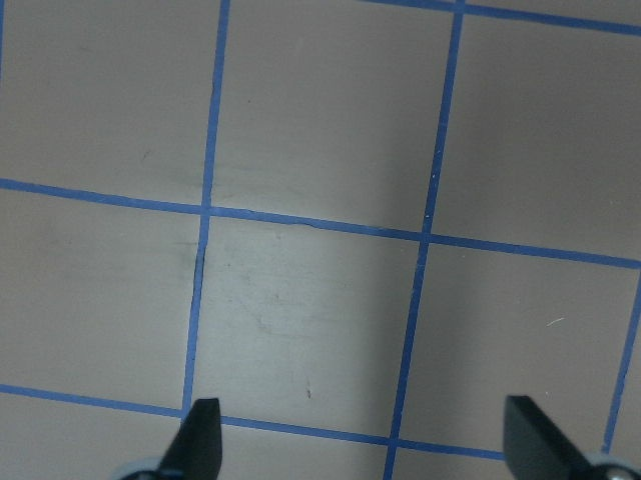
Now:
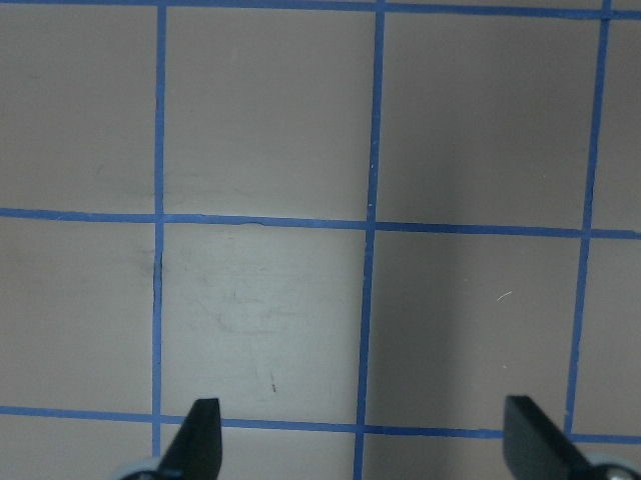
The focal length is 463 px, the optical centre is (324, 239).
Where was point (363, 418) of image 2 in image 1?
[397, 432]
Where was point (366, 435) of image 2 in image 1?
[398, 449]
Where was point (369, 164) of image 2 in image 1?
[430, 173]
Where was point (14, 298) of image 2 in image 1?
[47, 280]
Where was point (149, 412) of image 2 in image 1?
[179, 407]
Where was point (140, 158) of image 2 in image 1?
[191, 146]
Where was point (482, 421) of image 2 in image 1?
hidden
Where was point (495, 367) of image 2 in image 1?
[537, 392]
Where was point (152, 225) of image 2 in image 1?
[198, 217]
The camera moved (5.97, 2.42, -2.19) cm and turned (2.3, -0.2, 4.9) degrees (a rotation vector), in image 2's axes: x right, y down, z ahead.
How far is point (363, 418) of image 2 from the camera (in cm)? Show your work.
In image 1: (397, 432)
Lens distortion: small
Corrected for the turn = (397, 432) rotated by (-2.3, 0.2, -4.9) degrees = (417, 447)
Shift in x = 417 - 363 = 54 px
Pixels from centre = 417 - 324 = 93 px
Depth = (focal length × move right - pixels from centre × move ahead) / shift = (463 × 5.97 - 93 × (-2.19)) / 54 = (2764.11 - (-203.67)) / 54 = 2967.78 / 54 = 55.0 cm
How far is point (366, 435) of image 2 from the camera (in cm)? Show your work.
In image 1: (398, 449)
Lens distortion: small
Corrected for the turn = (398, 449) rotated by (-2.3, 0.2, -4.9) degrees = (420, 465)
Shift in x = 420 - 366 = 54 px
Pixels from centre = 420 - 324 = 96 px
Depth = (focal length × move right - pixels from centre × move ahead) / shift = (463 × 5.97 - 96 × (-2.19)) / 54 = (2764.11 - (-210.24)) / 54 = 2974.35 / 54 = 55.1 cm
